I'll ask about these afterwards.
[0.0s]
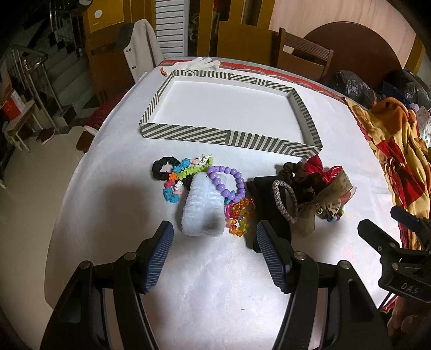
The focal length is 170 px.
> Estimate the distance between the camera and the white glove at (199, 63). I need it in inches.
Roughly 17.6 in.
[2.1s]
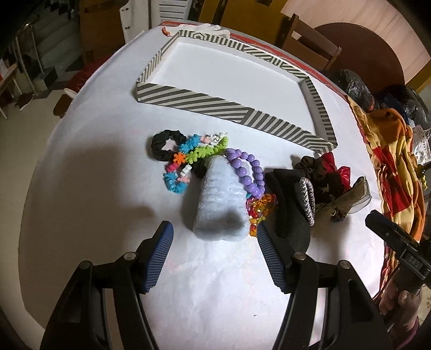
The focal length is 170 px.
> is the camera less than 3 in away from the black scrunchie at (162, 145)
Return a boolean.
False
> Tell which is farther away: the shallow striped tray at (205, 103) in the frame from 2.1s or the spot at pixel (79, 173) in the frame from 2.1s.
That would be the shallow striped tray at (205, 103) in the frame from 2.1s.
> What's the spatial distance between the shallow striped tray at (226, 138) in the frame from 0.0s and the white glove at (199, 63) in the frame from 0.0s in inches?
Looks like 14.9 in.
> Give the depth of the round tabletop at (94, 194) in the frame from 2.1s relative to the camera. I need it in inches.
I'd say 5.6 in.
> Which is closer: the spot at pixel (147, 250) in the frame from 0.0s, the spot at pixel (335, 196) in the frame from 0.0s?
The spot at pixel (147, 250) in the frame from 0.0s is closer.
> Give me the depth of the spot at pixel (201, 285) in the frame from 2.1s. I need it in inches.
Estimated at 5.6 in.
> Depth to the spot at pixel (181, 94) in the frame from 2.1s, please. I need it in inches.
Roughly 7.0 in.
